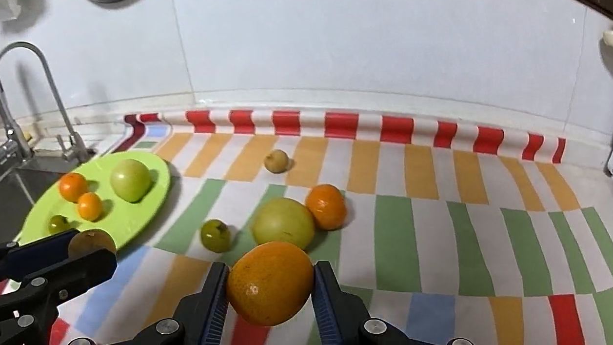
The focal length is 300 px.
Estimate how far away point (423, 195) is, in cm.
29.0
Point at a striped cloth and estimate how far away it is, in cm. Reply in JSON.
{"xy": [516, 254], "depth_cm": 20.8}
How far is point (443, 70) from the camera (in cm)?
31.3
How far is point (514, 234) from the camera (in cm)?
22.7
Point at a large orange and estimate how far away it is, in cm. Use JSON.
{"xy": [269, 283], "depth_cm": 10.4}
